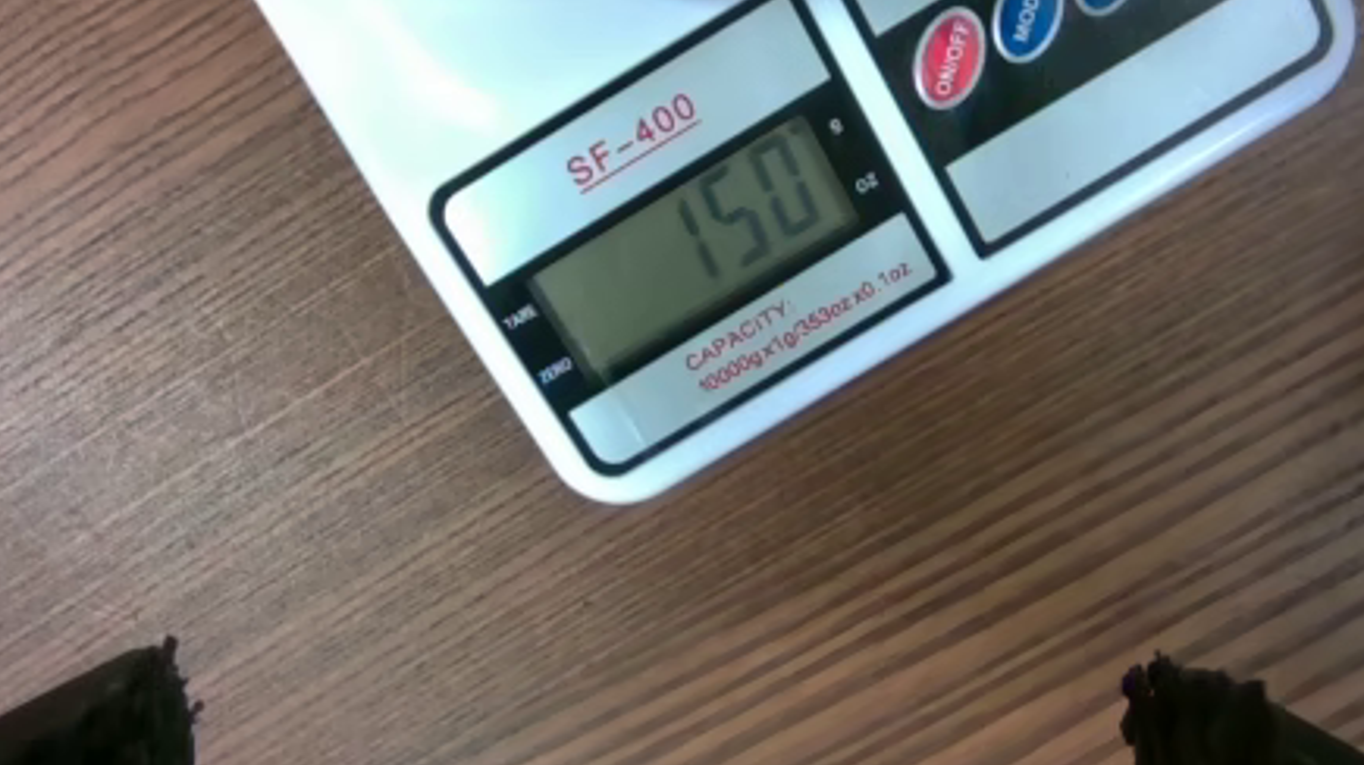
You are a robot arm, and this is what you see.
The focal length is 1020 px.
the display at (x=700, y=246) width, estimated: 2.1 cm
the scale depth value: 16.3 cm
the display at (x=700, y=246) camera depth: 16.5 cm
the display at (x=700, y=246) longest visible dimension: 5.1 cm
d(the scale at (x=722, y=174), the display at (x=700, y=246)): 1.2 cm
